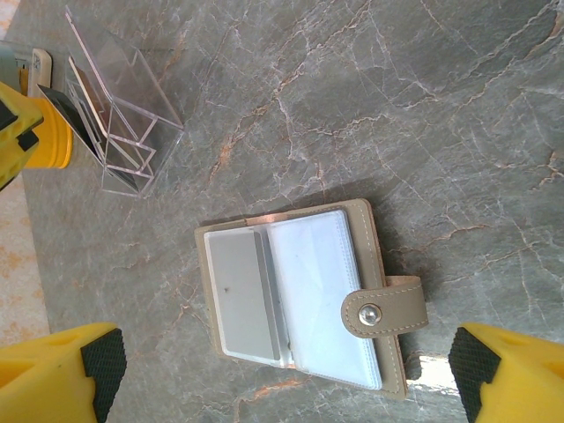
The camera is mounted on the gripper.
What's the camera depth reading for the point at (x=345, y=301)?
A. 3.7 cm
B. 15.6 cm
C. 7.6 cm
B
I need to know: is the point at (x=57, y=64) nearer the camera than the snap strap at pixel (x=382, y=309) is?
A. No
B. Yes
A
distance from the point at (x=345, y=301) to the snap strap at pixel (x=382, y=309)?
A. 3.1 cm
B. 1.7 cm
B
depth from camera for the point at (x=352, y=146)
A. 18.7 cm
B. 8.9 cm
A
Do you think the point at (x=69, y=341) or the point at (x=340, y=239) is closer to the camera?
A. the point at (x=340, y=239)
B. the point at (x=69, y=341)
B
